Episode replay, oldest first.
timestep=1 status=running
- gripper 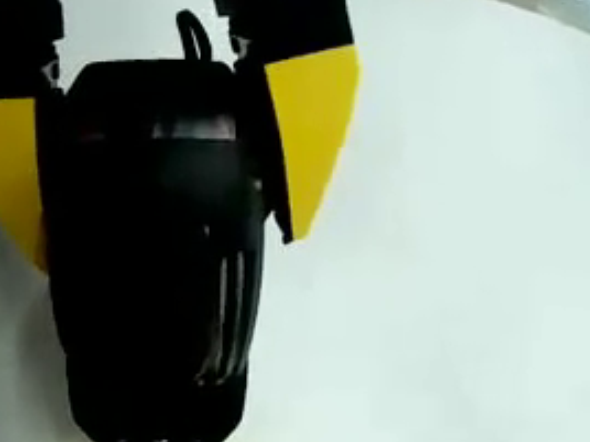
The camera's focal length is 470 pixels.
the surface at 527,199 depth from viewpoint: 9 inches
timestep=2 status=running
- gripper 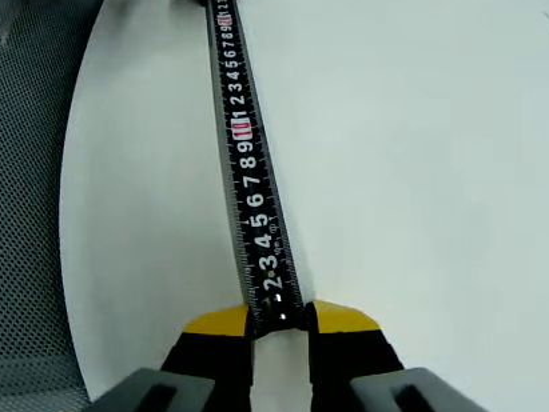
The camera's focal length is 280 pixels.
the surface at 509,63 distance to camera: 6 inches
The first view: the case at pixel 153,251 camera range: 3 inches
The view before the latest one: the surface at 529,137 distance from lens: 11 inches
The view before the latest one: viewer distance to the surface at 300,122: 4 inches
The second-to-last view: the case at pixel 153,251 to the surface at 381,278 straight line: 5 inches
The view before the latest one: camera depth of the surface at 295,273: 7 inches
